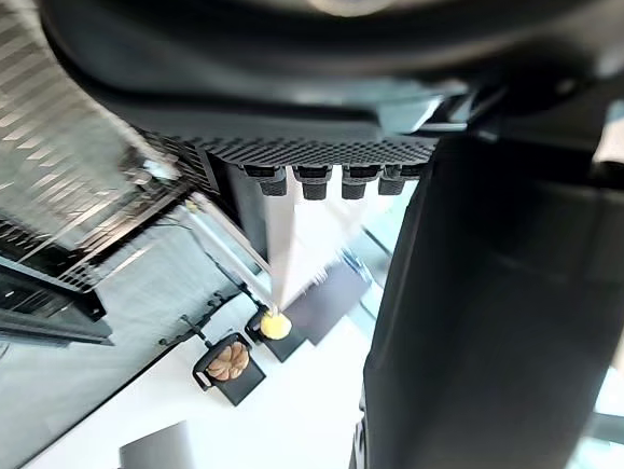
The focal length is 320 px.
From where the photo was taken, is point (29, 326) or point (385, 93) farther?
point (29, 326)

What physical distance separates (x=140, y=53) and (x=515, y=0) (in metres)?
0.05

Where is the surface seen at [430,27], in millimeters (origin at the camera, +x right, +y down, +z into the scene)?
(15, -26, 40)

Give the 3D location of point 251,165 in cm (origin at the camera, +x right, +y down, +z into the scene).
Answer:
(-2.0, -2.2, 10.5)

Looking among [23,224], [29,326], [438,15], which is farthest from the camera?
[23,224]

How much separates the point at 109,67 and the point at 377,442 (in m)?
0.08

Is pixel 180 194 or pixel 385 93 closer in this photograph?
pixel 385 93

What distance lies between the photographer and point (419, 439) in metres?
0.06

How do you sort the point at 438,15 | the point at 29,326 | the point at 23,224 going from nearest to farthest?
the point at 438,15
the point at 29,326
the point at 23,224

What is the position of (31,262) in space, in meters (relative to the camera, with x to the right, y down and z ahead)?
(-0.426, 0.043, 0.497)

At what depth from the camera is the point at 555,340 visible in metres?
0.04

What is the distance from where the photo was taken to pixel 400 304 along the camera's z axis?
59mm

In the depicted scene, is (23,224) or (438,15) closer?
(438,15)

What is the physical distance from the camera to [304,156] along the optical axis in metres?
0.08

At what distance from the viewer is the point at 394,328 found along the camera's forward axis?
0.197ft

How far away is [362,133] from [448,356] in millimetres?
41

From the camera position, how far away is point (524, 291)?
4.5cm

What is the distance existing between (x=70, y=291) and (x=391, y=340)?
673mm

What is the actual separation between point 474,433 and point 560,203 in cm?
3.9

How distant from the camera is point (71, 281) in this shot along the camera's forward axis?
1.925 ft

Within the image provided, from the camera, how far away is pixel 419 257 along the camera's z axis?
55 mm

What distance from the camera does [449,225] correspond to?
0.05 meters

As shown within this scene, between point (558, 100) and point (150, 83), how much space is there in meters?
0.06
